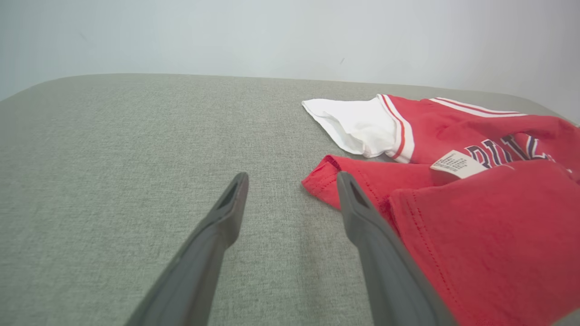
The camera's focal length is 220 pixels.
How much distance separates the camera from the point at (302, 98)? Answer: 315 millimetres
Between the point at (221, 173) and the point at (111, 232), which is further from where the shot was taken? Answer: the point at (221, 173)
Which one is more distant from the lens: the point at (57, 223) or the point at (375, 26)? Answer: the point at (375, 26)
